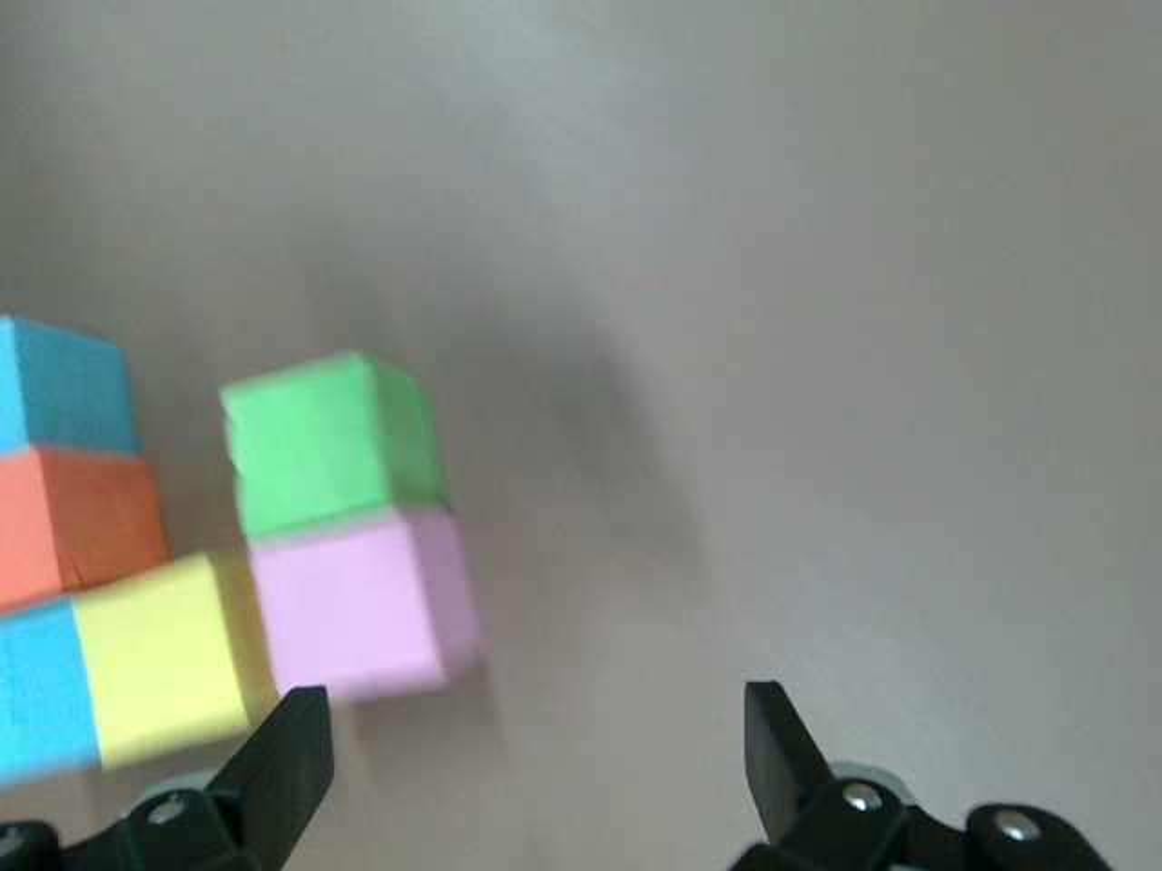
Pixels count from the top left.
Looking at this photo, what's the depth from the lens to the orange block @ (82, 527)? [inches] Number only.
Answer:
11.4
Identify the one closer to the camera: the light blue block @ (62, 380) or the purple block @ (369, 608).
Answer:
purple block
